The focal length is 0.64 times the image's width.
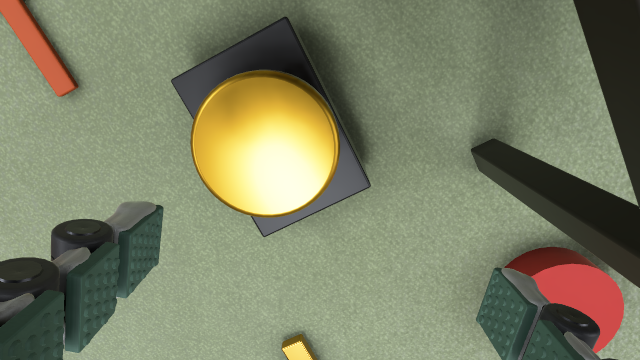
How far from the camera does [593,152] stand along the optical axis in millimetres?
342

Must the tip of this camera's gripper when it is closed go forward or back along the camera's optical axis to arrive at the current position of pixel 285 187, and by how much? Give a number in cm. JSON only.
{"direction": "forward", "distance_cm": 10.4}

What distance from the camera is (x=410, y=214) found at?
360mm

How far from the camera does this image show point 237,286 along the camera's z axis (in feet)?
1.257

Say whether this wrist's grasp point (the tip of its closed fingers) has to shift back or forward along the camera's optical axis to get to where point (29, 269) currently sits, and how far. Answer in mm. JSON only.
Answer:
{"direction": "back", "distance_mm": 56}

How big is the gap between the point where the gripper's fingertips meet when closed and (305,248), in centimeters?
22.7

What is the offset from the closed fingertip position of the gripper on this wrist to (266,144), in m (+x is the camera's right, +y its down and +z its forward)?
(-0.034, -0.051, 0.097)

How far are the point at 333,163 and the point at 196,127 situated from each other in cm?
8.3

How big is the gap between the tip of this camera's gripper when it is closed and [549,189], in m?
0.151

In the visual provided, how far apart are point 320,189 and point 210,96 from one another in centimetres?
8.4

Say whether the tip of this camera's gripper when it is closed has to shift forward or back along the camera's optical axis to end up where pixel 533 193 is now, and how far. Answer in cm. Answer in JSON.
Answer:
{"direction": "forward", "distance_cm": 9.3}

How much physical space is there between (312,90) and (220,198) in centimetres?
8.6

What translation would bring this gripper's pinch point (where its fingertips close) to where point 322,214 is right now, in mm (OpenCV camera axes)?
(0, 0, 215)

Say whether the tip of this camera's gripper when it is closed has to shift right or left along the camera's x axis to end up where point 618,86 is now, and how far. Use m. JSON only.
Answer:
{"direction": "right", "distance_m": 0.081}

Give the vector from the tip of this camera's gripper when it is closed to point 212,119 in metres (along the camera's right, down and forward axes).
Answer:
(-0.065, -0.065, 0.093)

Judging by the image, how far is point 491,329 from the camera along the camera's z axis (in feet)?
0.461

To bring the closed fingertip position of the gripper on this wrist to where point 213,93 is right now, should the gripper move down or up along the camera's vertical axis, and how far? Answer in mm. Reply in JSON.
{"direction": "up", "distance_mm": 79}

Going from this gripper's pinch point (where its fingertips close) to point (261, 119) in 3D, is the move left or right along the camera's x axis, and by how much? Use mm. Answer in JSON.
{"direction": "left", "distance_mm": 36}

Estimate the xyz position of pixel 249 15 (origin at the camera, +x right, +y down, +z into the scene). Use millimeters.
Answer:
(-54, -126, 317)

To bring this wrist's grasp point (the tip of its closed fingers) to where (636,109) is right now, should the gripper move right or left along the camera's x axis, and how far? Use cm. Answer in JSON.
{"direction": "right", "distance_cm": 8.4}
